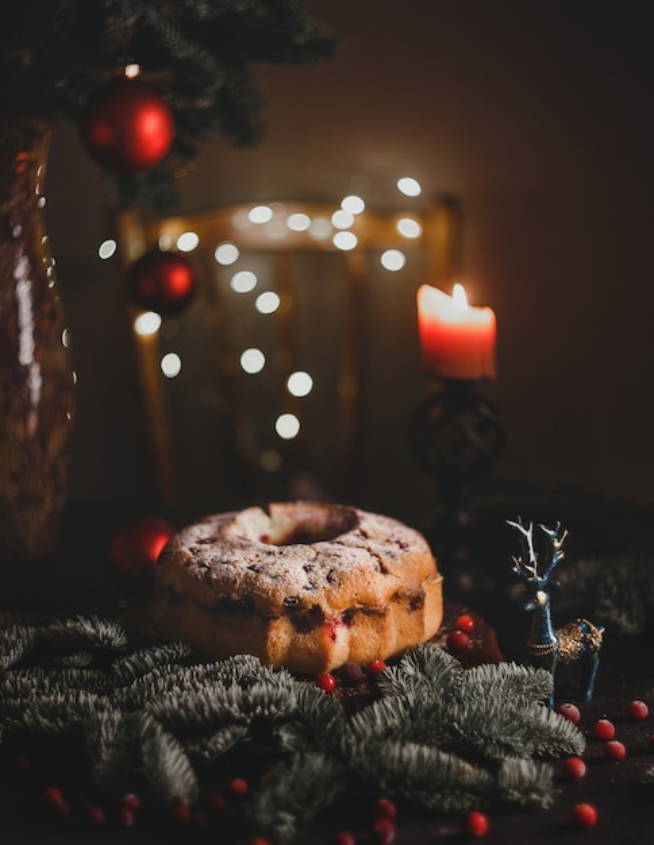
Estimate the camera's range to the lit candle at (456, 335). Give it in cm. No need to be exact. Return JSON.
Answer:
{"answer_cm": 131}
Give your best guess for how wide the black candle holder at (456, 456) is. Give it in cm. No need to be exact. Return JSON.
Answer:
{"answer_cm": 7}
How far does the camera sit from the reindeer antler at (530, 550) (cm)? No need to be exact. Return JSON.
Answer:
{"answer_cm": 109}
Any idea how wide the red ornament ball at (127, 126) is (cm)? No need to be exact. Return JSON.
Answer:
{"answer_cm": 8}
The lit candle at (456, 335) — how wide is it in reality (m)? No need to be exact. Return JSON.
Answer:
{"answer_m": 0.07}
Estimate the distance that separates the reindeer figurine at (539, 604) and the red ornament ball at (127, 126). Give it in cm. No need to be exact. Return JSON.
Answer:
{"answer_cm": 52}
